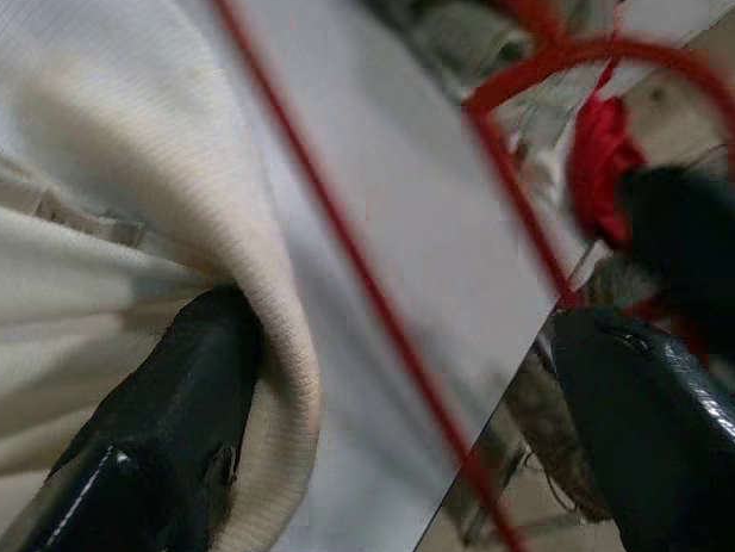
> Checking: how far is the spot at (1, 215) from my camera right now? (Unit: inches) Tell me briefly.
I'd say 3.0 inches.
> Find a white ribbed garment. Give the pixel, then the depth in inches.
(128, 172), 3.3 inches
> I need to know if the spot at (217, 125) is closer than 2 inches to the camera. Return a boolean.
false
